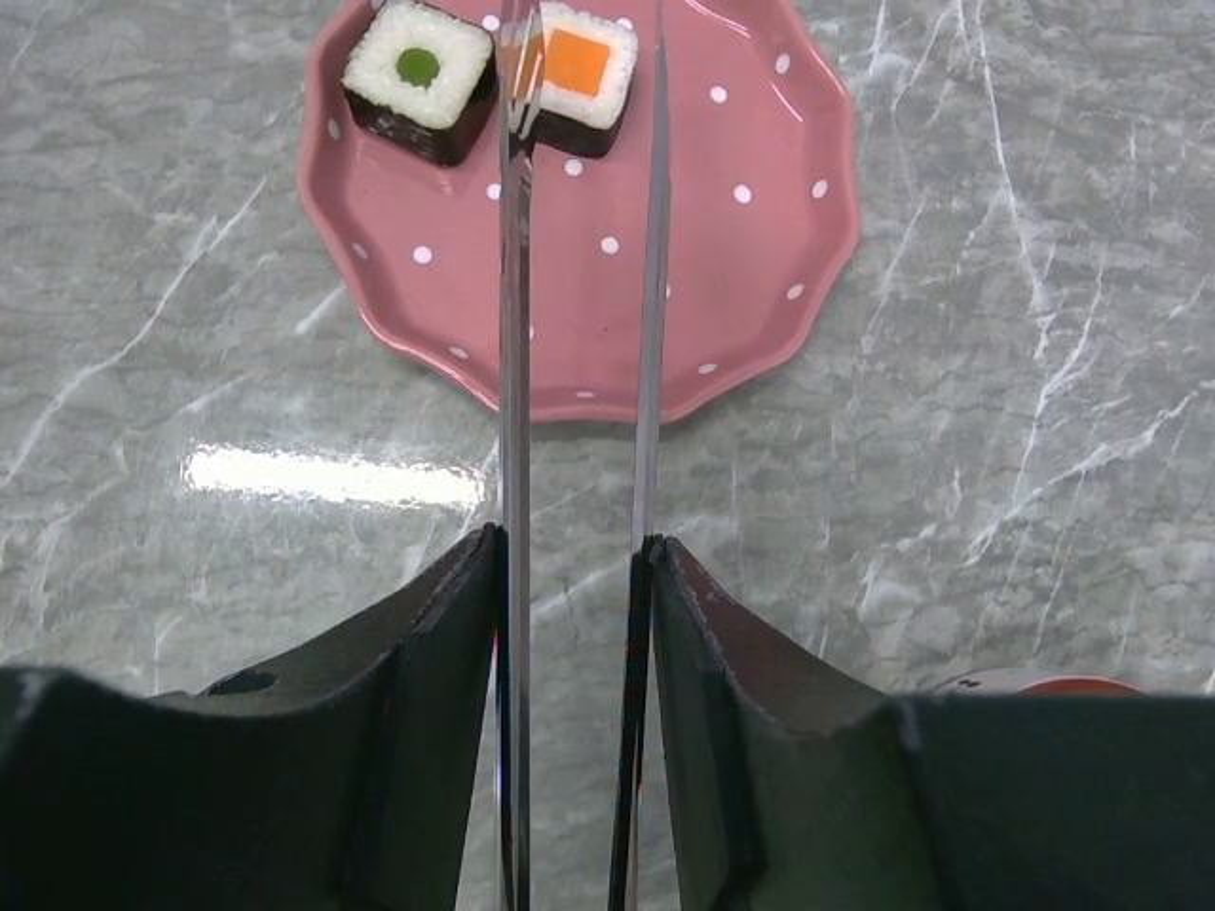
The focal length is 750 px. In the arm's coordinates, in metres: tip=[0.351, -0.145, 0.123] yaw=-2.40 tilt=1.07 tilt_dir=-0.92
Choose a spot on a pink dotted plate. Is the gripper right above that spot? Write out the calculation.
Pink dotted plate: pixel (766, 213)
Spot straight below the gripper: (532, 566)
Gap right in the image: about 0.081 m
Gap up in the image: about 0.132 m
Image right, in the arm's axes = (cos(yaw), sin(yaw)) = (cos(-2.40), sin(-2.40)) = (-0.737, -0.675)
Image up, in the arm's axes = (-sin(yaw), cos(yaw)) = (0.675, -0.737)
Move = gap right * image right + gap up * image up = 0.081 * (-0.737, -0.675) + 0.132 * (0.675, -0.737) = (0.029, -0.152) m
Goal = tip + move = (0.351, -0.145) + (0.029, -0.152) = (0.380, -0.297) m
Length of the move = sqrt(0.029^2 + (-0.152)^2) = 0.155 m
Lined up (within 0.02 m)? 0.155 >= 0.02, so no
